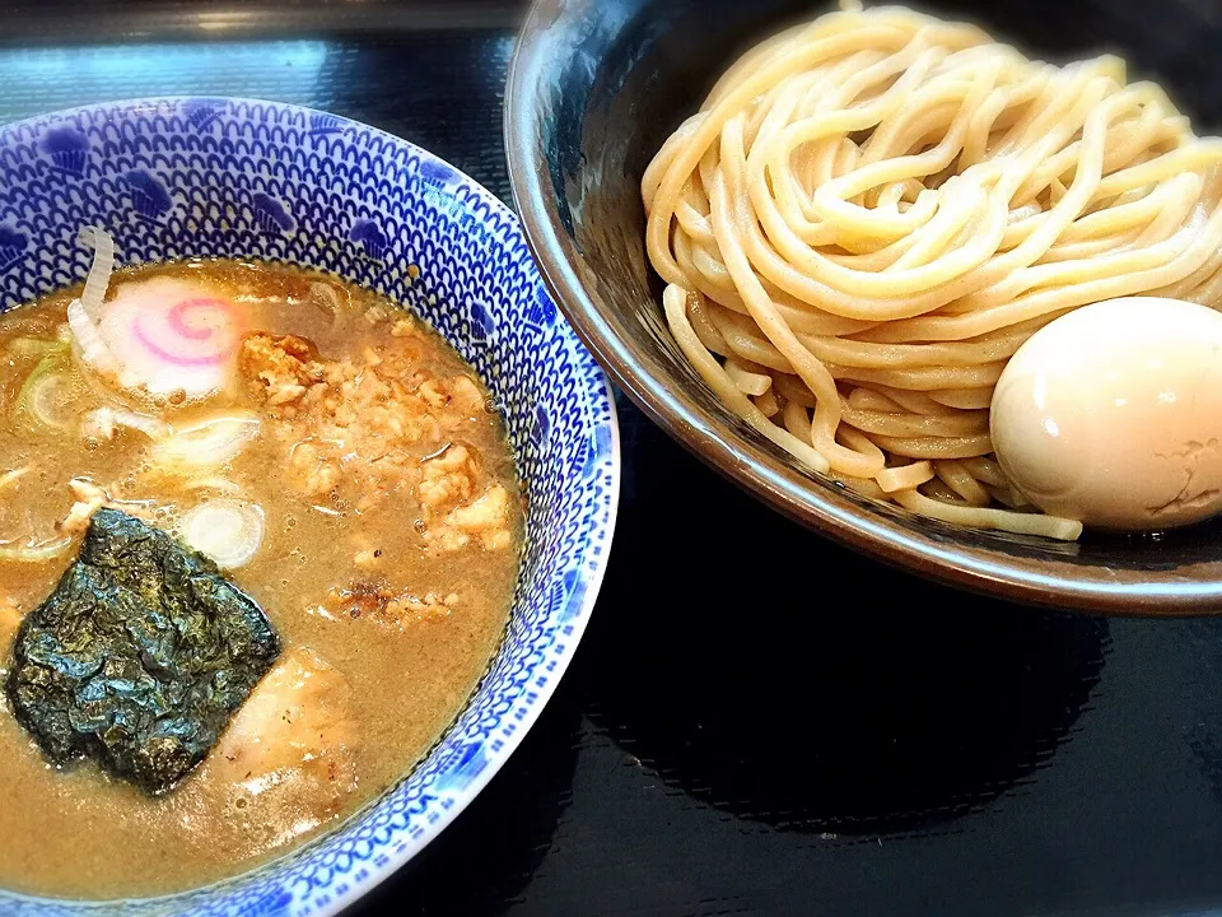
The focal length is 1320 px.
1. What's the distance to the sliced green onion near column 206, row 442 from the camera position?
About 265 millimetres
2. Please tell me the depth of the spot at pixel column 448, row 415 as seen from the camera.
About 270 millimetres
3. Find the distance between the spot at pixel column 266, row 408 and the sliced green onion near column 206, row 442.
About 14 millimetres
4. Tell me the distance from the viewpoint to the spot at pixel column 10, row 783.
About 226 millimetres
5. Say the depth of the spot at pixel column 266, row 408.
About 270 millimetres
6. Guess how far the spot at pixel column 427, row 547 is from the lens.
About 254 millimetres
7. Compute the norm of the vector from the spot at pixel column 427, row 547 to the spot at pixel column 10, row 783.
About 82 millimetres
